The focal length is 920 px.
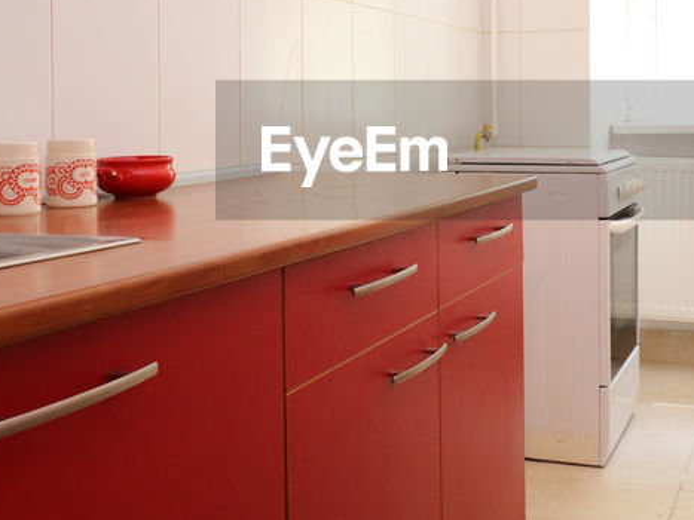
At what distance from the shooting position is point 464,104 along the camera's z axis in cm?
328

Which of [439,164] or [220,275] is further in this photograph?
[439,164]

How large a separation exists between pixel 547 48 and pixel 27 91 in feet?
7.23

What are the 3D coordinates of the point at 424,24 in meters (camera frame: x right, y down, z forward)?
(0.26, -0.77, 2.93)

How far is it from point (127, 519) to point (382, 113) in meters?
1.92

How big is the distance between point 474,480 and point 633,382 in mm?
1552

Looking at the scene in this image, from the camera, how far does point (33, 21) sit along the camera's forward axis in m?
1.54

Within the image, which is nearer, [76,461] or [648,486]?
[76,461]

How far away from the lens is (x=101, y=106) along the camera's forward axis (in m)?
1.70

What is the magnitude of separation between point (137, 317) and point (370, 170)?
1.72 metres

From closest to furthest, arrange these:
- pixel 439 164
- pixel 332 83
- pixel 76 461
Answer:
pixel 76 461 → pixel 332 83 → pixel 439 164

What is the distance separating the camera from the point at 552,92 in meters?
3.31

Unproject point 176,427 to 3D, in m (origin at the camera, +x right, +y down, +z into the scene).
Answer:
(-0.16, 0.16, 1.00)

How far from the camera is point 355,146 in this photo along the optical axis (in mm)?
2572

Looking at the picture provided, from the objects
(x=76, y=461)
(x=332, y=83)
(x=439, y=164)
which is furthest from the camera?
(x=439, y=164)

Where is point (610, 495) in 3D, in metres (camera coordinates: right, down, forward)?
(0.75, 0.66, 2.61)

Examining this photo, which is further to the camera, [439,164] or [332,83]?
[439,164]

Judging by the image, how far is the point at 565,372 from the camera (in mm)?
2857

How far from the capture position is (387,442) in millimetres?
1429

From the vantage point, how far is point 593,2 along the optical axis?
3246mm

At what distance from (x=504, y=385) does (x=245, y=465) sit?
953 millimetres

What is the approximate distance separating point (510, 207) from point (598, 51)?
5.49 ft

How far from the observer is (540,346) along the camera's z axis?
2896 millimetres
